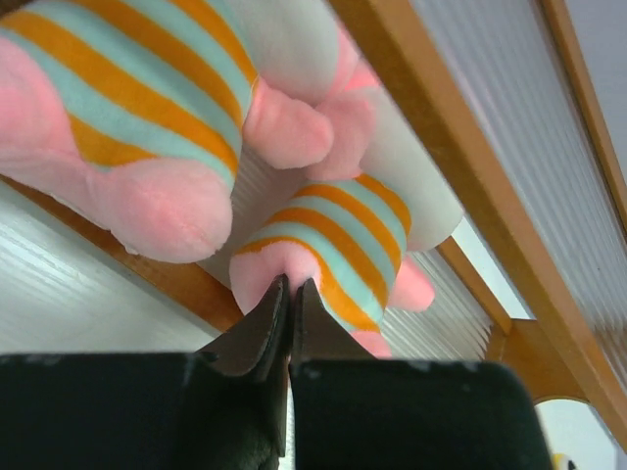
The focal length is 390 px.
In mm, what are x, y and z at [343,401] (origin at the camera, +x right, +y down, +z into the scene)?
(3, 13, 31)

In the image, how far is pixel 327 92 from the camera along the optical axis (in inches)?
6.44

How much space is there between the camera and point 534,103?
156 mm

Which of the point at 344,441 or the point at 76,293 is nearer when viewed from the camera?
the point at 344,441

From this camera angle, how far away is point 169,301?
203 millimetres

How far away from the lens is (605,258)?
21.5 cm

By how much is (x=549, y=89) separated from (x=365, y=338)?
0.14 meters

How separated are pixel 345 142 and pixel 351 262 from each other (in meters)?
0.05

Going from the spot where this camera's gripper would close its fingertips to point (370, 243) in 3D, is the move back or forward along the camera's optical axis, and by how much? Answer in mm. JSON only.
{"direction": "forward", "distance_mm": 23}

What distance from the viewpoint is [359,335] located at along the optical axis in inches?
6.38

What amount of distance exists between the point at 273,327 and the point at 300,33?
11.0 cm

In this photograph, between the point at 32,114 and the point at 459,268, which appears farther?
the point at 459,268

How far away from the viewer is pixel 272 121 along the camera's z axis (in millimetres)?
154

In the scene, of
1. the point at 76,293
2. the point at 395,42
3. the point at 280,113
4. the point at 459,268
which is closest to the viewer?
the point at 395,42

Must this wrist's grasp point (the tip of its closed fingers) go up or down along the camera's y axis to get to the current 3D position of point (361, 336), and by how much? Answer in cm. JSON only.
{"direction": "down", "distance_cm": 2.4}

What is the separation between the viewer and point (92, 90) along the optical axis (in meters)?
0.11

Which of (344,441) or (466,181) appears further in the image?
(466,181)

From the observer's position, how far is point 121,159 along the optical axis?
0.12 m

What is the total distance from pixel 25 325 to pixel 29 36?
117mm

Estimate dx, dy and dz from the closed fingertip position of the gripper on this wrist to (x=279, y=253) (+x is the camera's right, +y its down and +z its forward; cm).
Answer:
(-0.8, -1.2, 0.3)

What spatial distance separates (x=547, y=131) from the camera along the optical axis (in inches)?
6.49

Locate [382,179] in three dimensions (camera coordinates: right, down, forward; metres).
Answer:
(0.034, -0.029, 0.184)

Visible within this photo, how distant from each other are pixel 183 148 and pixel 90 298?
0.334 feet

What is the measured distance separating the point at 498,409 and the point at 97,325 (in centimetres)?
19.1

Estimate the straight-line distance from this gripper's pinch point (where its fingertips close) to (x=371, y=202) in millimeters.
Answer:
57

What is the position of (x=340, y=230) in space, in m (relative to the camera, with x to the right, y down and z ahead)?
(0.012, -0.004, 0.167)

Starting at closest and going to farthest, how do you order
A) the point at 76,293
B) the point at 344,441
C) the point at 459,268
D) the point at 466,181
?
1. the point at 344,441
2. the point at 466,181
3. the point at 76,293
4. the point at 459,268
